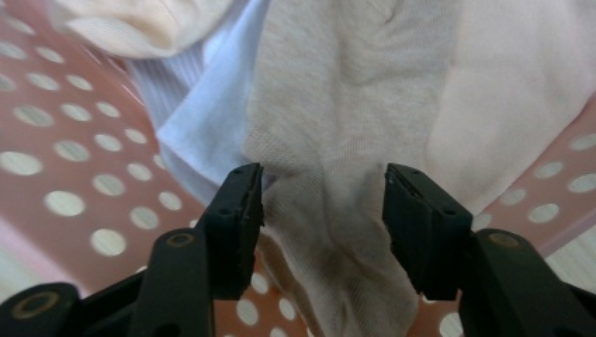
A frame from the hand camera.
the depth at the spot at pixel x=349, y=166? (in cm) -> Its depth is about 10.6 centimetres.
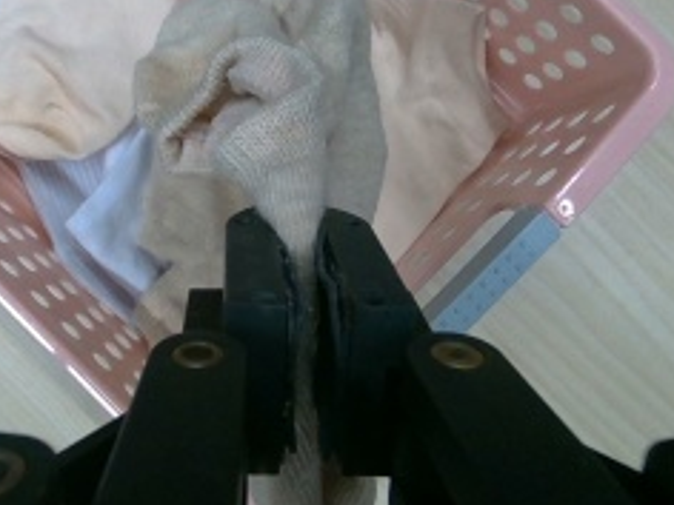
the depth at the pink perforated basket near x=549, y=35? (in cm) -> Its depth is about 24.0 centimetres.
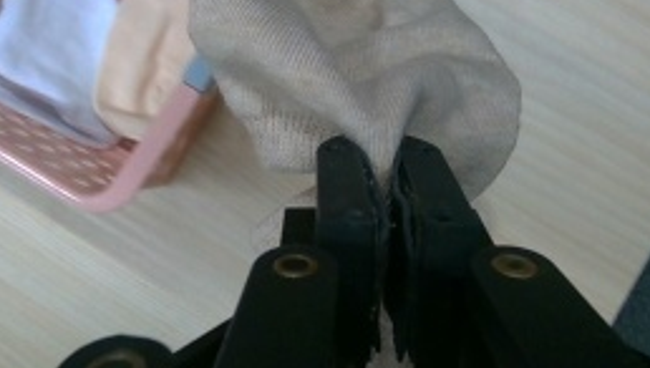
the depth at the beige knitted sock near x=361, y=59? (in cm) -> Its depth is about 12.8 centimetres.
